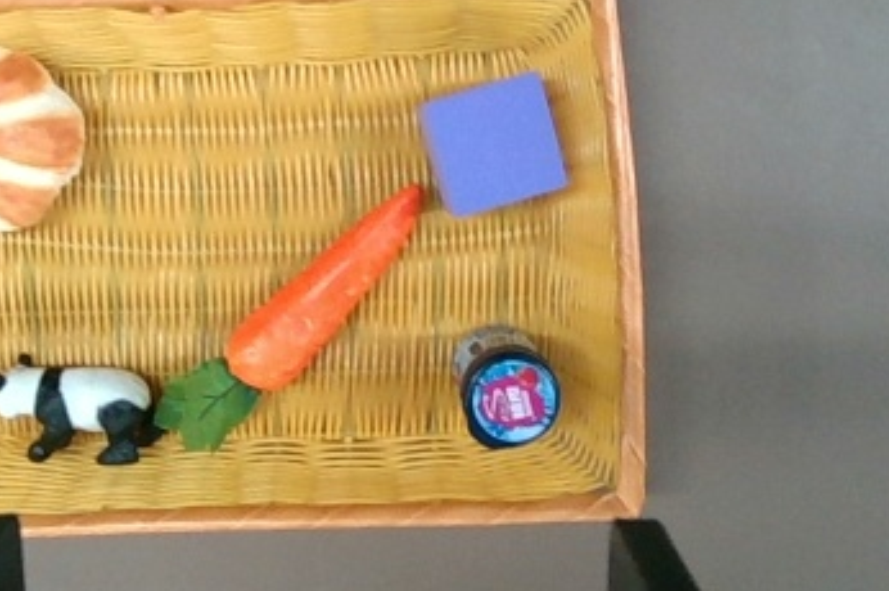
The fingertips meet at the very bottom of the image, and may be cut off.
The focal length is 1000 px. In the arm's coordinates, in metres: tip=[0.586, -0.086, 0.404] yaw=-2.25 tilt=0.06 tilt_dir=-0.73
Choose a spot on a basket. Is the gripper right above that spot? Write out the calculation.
Basket: at (247, 106)
Going straight down, the gripper lands at: (359, 294)
Offset right in the picture ≈ -0.061 m
Offset up in the picture ≈ 0.105 m
Picture right, in the arm's axes = (cos(yaw), sin(yaw)) = (cos(-2.25), sin(-2.25)) = (-0.628, -0.778)
Picture up, in the arm's axes = (-sin(yaw), cos(yaw)) = (0.778, -0.628)
Move = offset right × picture right + offset up × picture up = -0.061 × (-0.628, -0.778) + 0.105 × (0.778, -0.628) = (0.120, -0.018) m
New position = tip + move = (0.586, -0.086) + (0.120, -0.018) = (0.706, -0.104) m
Length of the move = √(0.120² + (-0.018)²) = 0.121 m
Lined up (within 0.02 m)? 0.121 ≥ 0.02, so no
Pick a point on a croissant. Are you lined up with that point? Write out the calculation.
Croissant: at (24, 124)
Going straight down, the gripper lands at: (359, 294)
Offset right in the picture ≈ -0.171 m
Offset up in the picture ≈ 0.096 m
Picture right, in the arm's axes = (cos(yaw), sin(yaw)) = (cos(-2.25), sin(-2.25)) = (-0.628, -0.778)
Picture up, in the arm's axes = (-sin(yaw), cos(yaw)) = (0.778, -0.628)
Move = offset right × picture right + offset up × picture up = -0.171 × (-0.628, -0.778) + 0.096 × (0.778, -0.628) = (0.182, 0.073) m
New position = tip + move = (0.586, -0.086) + (0.182, 0.073) = (0.768, -0.013) m
Length of the move = √(0.182² + 0.073²) = 0.196 m
Lined up (within 0.02 m)? 0.196 ≥ 0.02, so no
